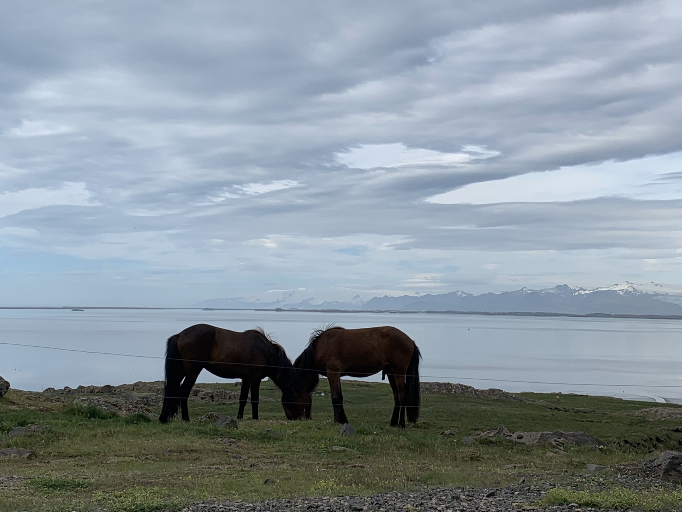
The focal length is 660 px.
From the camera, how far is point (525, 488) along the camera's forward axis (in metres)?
8.11

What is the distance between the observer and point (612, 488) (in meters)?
8.07

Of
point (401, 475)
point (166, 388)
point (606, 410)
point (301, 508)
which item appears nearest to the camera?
point (301, 508)

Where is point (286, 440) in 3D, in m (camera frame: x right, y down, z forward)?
(-1.01, 3.42, 12.20)

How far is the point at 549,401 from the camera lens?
26.2 m

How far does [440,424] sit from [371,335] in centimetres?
318

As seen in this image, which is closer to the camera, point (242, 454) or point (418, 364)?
point (242, 454)

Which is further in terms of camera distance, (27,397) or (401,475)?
(27,397)

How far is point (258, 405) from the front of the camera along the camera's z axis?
18475mm

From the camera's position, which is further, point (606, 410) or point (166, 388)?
point (606, 410)

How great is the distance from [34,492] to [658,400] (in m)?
32.6

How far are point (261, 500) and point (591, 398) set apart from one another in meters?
24.2

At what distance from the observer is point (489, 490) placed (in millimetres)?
7994

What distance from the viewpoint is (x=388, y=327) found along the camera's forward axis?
15.6 m

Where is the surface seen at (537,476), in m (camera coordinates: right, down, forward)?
(2.74, 3.07, 9.16)

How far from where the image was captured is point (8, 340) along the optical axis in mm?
68937

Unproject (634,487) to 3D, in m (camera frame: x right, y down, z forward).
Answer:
(3.67, 2.90, 8.24)

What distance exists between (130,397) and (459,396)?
1157cm

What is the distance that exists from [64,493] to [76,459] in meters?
2.98

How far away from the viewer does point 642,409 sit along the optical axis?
2279 centimetres

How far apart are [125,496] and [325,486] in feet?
7.71

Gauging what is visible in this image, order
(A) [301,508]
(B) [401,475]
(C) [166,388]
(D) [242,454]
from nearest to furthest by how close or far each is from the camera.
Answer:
(A) [301,508], (B) [401,475], (D) [242,454], (C) [166,388]

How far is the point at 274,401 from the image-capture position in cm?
2149
